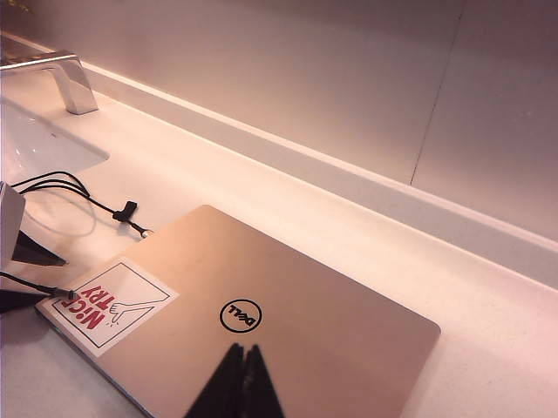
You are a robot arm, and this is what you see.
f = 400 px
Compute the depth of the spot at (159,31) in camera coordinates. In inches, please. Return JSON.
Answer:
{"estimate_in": 27}
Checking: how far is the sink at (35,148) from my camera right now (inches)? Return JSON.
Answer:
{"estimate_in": 27}
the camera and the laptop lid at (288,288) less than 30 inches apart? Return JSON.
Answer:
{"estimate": true}
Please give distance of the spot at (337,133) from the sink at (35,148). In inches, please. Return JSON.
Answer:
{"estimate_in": 20}
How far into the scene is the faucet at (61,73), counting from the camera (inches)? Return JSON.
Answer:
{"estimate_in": 29}
